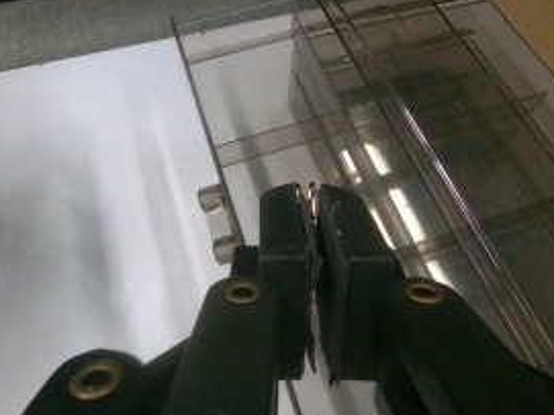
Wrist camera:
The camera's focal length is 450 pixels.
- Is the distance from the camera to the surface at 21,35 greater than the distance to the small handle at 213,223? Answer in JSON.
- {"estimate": true}
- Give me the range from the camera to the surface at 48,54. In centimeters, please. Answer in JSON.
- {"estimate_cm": 111.1}
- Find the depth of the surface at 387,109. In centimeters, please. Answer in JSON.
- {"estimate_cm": 19.8}
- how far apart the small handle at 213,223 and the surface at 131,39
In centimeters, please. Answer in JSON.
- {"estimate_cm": 111.2}
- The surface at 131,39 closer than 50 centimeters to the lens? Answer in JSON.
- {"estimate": false}
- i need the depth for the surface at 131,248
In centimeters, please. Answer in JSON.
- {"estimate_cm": 26.6}
